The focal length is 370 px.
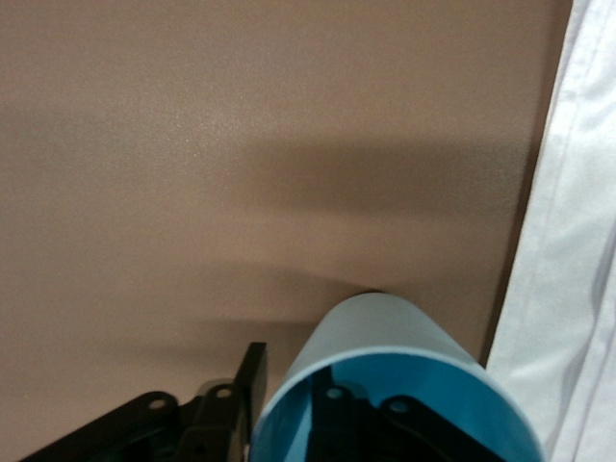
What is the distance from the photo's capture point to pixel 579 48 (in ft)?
0.486

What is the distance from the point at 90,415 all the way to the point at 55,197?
112 millimetres

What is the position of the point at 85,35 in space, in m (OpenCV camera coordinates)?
(-0.094, -0.083, 0.154)

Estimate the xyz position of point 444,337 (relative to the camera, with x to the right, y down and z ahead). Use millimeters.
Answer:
(49, 37, 135)

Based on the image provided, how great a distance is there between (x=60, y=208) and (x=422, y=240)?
165 millimetres

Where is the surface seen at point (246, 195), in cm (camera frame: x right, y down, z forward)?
(-2.9, -1.7, 16.6)

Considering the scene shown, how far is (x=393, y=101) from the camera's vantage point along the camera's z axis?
0.514 ft

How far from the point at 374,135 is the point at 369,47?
0.035 m

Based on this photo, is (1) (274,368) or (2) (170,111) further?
(1) (274,368)

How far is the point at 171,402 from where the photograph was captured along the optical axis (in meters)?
0.112

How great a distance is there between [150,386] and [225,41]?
16.6cm

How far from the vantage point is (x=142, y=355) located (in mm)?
183

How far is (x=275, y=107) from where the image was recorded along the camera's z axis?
158 millimetres

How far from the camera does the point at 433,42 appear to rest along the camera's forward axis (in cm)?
15.2

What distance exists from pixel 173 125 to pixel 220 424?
122mm

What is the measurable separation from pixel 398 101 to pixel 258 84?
6.0cm

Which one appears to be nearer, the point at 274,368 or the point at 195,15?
the point at 195,15

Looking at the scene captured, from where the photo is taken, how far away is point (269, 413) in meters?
0.124

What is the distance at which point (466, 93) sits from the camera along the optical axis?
0.155 metres

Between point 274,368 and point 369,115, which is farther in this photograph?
point 274,368

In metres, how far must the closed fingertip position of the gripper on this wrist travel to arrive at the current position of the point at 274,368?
0.020

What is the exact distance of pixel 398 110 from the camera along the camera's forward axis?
157 mm

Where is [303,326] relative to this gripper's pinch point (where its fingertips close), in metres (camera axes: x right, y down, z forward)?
(0.007, -0.019, 0.014)

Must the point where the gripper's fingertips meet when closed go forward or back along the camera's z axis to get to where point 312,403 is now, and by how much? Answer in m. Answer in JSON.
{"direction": "back", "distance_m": 0.050}

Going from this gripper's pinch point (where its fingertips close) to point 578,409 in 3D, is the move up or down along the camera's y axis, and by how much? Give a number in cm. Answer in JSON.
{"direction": "down", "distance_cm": 2.3}
